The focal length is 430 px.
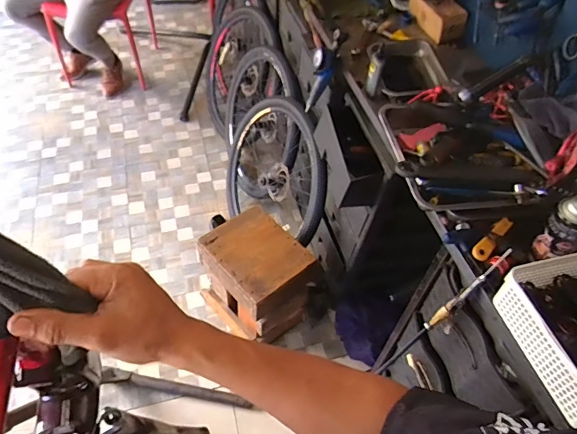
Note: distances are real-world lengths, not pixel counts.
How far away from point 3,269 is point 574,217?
0.78 m

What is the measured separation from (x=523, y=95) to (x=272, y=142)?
1189 millimetres

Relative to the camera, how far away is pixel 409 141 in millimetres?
915

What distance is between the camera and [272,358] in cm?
39.6

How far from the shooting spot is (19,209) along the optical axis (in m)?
1.95

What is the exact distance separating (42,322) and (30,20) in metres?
2.52

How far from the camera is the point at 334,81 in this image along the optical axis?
132.7 centimetres

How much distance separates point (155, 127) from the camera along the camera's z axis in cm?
233.8

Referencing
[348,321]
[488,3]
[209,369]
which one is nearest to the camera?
[209,369]

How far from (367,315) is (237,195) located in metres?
0.80

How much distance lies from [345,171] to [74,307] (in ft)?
3.02

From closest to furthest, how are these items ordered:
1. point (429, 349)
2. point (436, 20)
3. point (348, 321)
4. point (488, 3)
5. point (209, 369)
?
point (209, 369), point (429, 349), point (488, 3), point (436, 20), point (348, 321)

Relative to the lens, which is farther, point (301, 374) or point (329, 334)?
point (329, 334)

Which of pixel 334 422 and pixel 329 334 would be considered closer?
pixel 334 422

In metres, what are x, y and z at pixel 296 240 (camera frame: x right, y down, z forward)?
(0.027, 0.080, 1.440)

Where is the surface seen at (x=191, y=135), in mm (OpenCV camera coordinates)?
(-526, -437, 2343)

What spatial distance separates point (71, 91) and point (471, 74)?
2.17 meters

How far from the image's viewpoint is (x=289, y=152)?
1.67 m

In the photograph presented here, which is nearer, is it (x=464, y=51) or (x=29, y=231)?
(x=464, y=51)

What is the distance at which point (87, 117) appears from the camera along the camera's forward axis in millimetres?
2353

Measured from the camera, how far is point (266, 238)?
1.41m

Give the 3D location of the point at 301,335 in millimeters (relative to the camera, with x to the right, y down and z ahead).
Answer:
(49, 446, 1595)

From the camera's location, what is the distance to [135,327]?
0.34 metres
